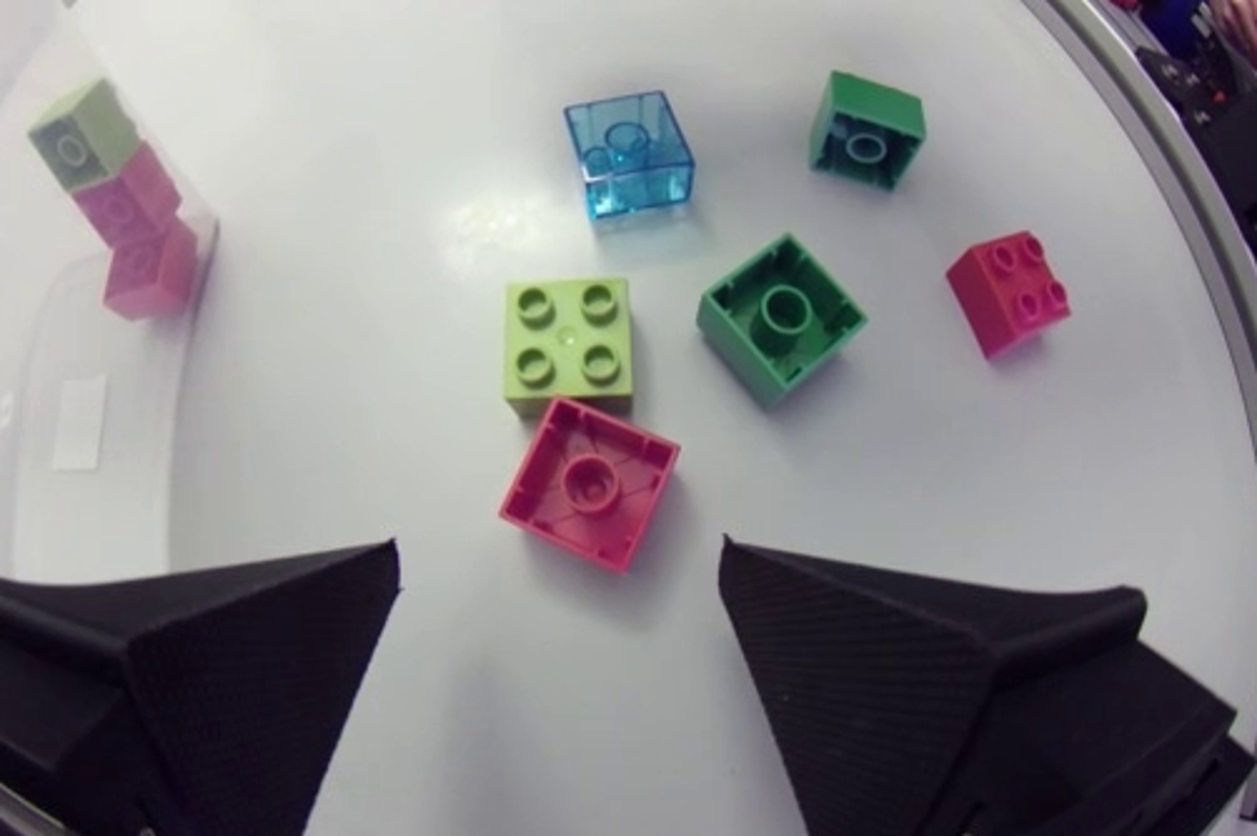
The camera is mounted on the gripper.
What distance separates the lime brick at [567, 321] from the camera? It's about 0.141 m away.
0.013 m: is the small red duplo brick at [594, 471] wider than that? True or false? true
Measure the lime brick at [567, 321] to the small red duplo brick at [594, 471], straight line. Somewhere around 0.038 m.
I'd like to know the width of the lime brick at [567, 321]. I'd say 0.030 m.
